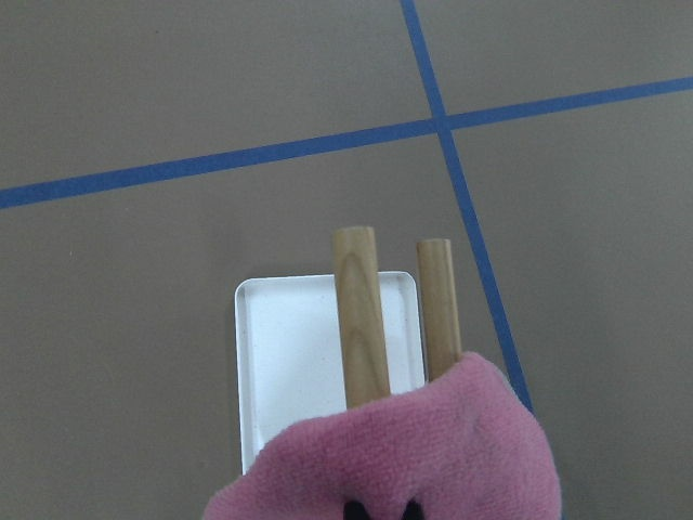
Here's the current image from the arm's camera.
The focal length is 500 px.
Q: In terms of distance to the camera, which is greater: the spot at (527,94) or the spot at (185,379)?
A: the spot at (527,94)
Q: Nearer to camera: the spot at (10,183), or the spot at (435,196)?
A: the spot at (10,183)
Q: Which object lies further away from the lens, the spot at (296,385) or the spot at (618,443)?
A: the spot at (618,443)
